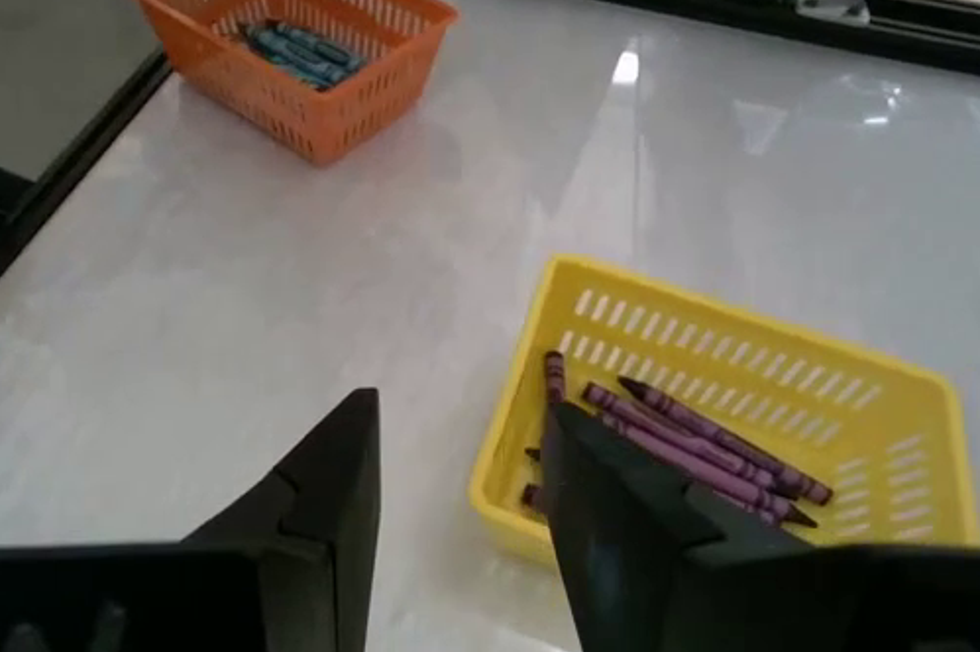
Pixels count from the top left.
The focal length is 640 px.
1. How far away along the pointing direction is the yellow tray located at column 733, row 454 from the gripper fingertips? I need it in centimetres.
Around 12.6 centimetres
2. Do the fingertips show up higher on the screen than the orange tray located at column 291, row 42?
No
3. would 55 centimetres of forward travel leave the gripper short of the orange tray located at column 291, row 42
No
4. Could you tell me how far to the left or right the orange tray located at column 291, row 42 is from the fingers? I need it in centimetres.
8.5 centimetres left
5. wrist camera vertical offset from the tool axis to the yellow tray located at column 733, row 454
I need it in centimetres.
8.5 centimetres down
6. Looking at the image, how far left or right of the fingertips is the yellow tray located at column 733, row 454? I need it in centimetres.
12.2 centimetres right
